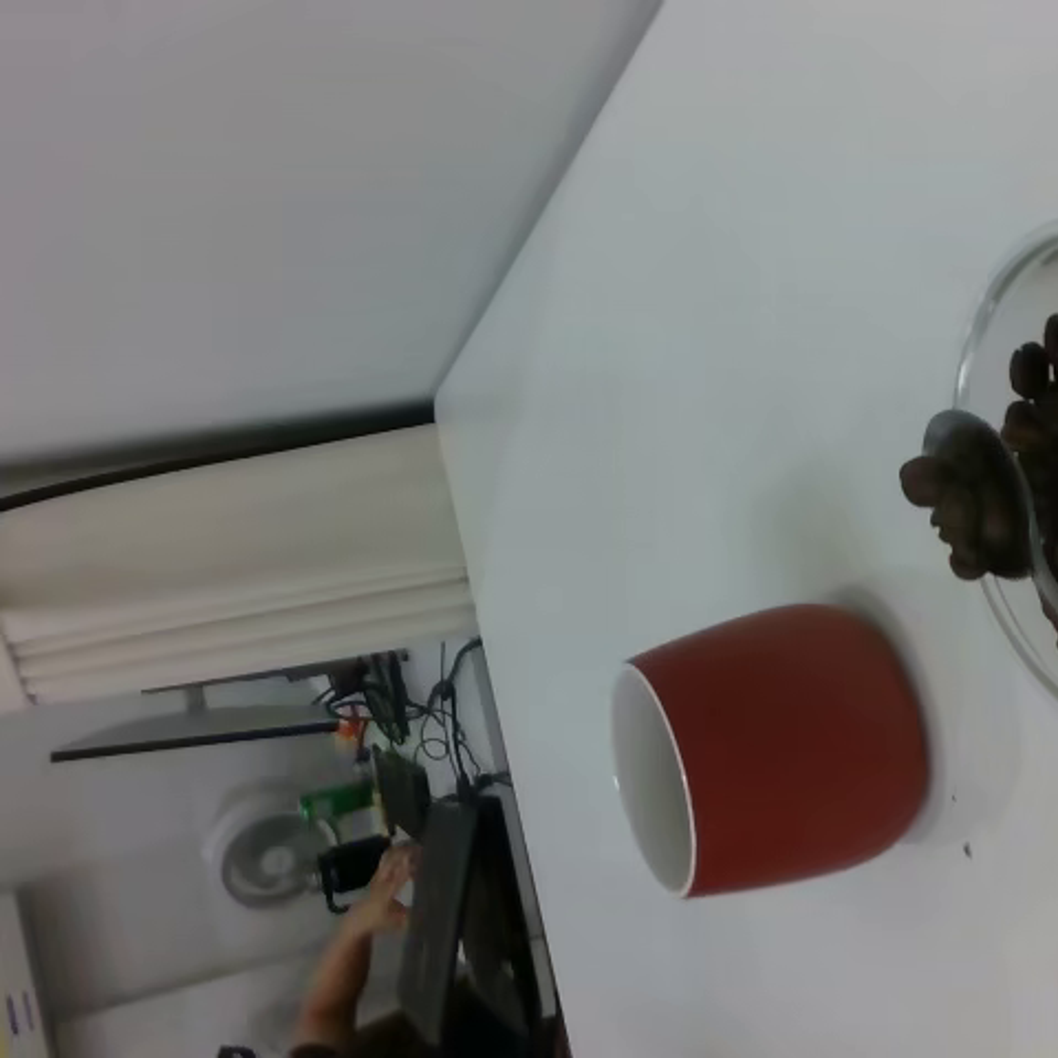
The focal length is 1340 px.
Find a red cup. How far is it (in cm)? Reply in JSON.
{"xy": [765, 728], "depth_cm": 42.0}
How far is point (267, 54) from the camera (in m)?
0.531
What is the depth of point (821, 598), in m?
0.506
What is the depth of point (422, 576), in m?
1.058
